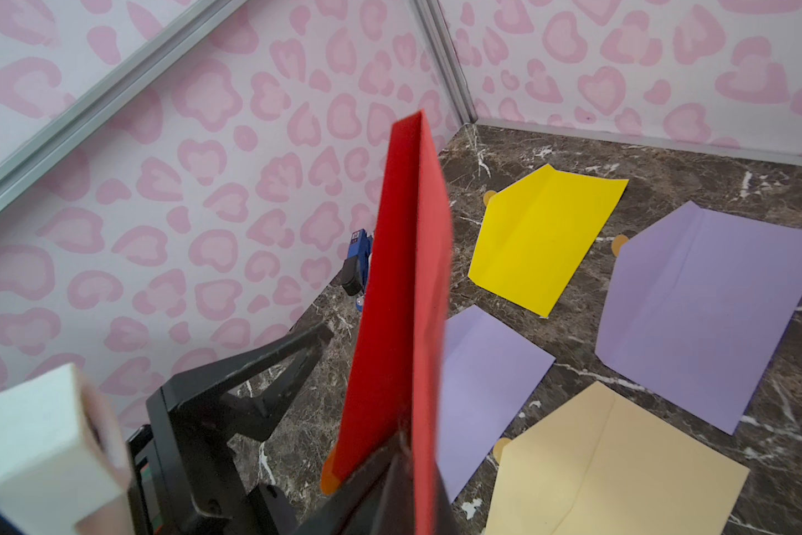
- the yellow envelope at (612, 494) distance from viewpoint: 334 mm.
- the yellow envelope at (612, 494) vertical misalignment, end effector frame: Down: 234 mm.
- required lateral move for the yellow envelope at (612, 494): Right.
